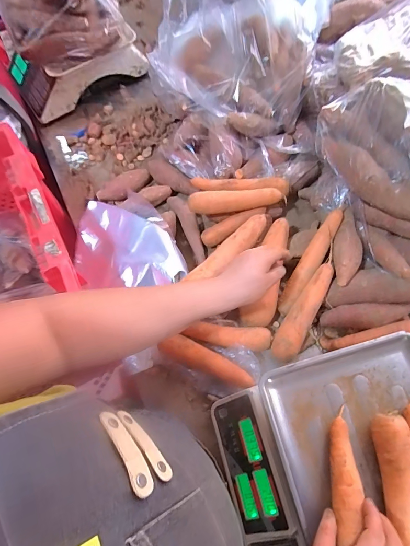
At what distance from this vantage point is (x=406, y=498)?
0.28 meters

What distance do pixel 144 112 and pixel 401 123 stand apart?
23.51 inches

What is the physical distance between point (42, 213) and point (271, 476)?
528 millimetres

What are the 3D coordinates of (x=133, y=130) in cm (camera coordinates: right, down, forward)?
(-15.0, -31.3, 80.9)

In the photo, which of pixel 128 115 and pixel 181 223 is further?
pixel 128 115

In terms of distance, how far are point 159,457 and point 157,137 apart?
0.73m

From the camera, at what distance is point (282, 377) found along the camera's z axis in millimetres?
389

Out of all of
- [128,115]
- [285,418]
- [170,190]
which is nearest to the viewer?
[285,418]

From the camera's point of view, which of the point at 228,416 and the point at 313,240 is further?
the point at 313,240

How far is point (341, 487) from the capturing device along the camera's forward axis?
29.7 centimetres

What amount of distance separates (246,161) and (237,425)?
515 mm

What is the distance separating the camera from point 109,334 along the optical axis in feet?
1.23

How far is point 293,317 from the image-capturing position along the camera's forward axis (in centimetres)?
49.2

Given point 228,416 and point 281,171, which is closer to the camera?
point 228,416

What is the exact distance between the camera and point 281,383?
387 mm

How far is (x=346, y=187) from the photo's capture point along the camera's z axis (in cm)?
54.7

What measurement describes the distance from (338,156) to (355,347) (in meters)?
0.33

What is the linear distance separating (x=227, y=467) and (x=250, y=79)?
679mm

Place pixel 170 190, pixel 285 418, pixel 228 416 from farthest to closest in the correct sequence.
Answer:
pixel 170 190
pixel 228 416
pixel 285 418

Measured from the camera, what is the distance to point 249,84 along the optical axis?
0.63 metres

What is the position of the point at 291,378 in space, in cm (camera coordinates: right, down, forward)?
(12.0, 14.8, 38.8)

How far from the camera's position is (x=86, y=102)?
884 millimetres

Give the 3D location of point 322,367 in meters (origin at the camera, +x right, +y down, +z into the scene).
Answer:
(0.167, 0.135, 0.391)
